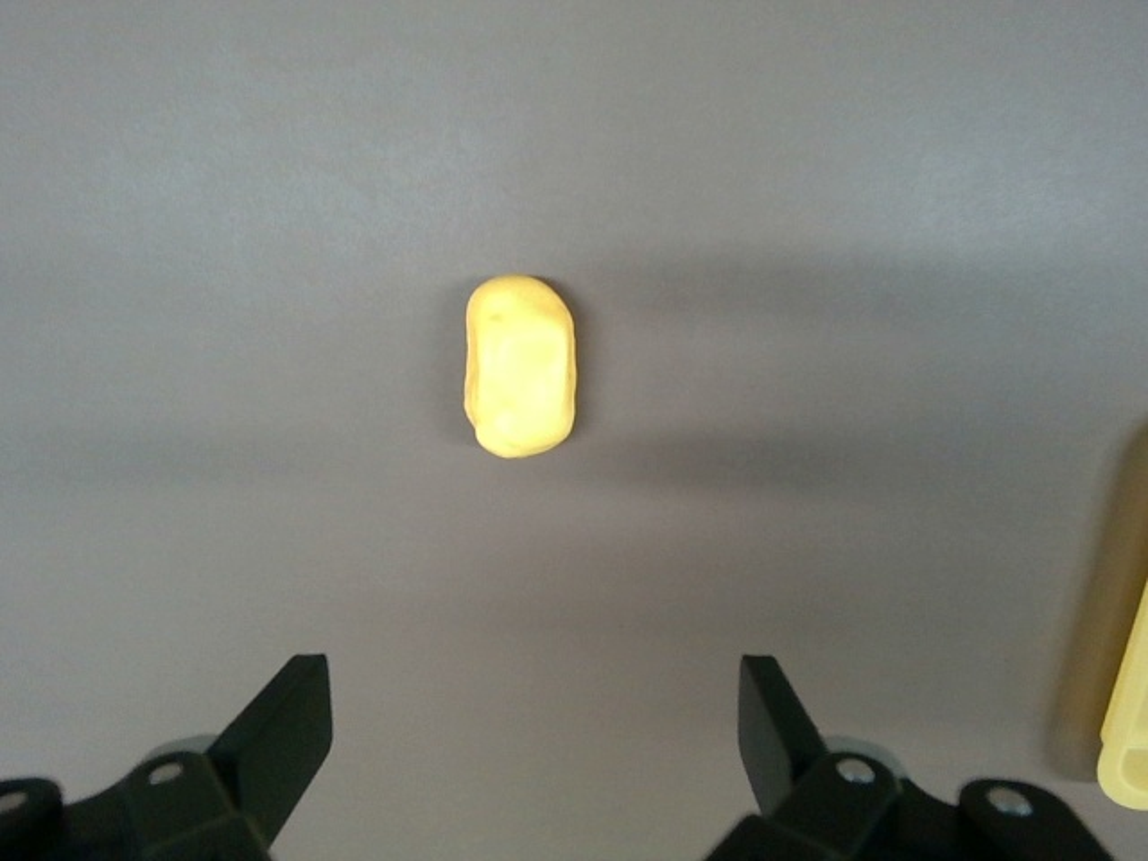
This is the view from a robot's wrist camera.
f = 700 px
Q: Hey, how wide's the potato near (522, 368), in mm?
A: 52 mm.
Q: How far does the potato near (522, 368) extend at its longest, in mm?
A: 88 mm.
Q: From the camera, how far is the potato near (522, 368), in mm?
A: 317 mm.
